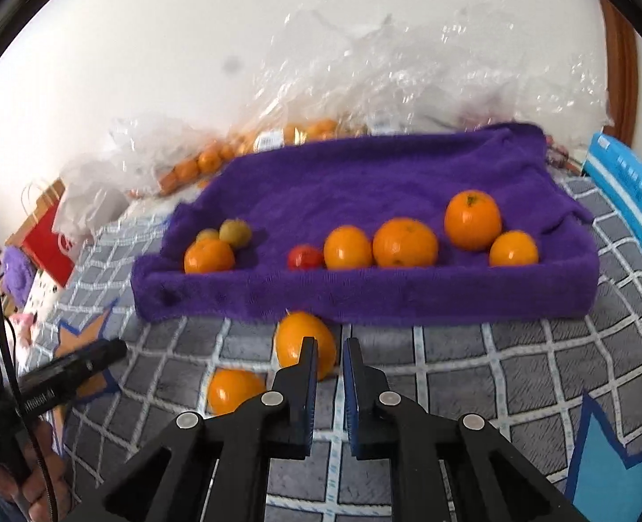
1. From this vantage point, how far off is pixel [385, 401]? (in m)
Approx. 0.073 m
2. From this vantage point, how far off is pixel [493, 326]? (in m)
Approx. 0.134 m
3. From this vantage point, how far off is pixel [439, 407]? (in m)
Approx. 0.112 m
